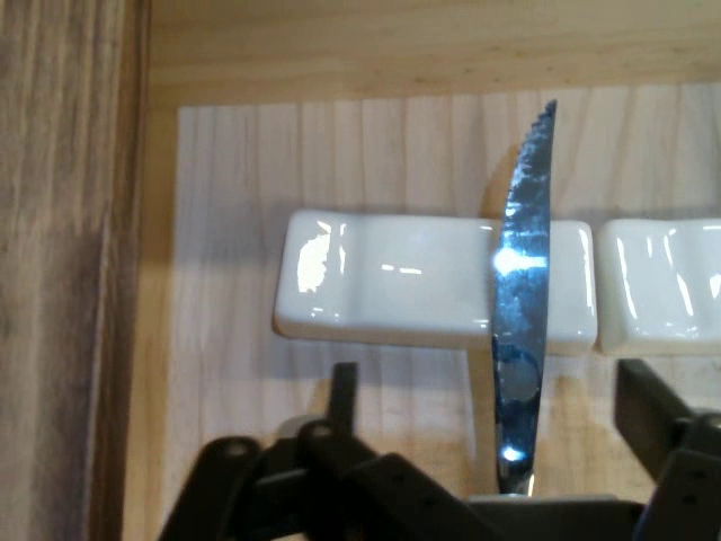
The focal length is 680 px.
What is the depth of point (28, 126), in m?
0.147
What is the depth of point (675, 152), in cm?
25.0
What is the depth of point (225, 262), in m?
0.253
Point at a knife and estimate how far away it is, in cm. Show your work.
Location: (521, 327)
Endpoints: (493, 295), (547, 297)
Size in pixels = √((547 - 493)² + (297 - 295)²) = 54 px
Real size ≈ 1.7 cm
Depth = focal length × real size / size in pixels = 680 × 1.7 / 54 = 21.4 cm
